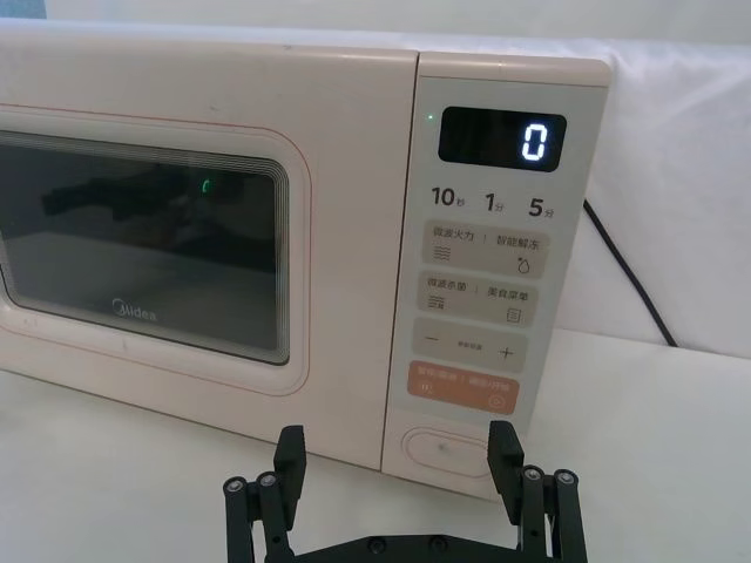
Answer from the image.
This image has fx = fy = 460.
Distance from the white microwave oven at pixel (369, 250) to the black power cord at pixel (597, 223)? The white microwave oven at pixel (369, 250) lies at a distance from the black power cord at pixel (597, 223) of about 33.9 centimeters.
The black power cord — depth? The estimated depth of the black power cord from the camera is 47.8 centimeters.
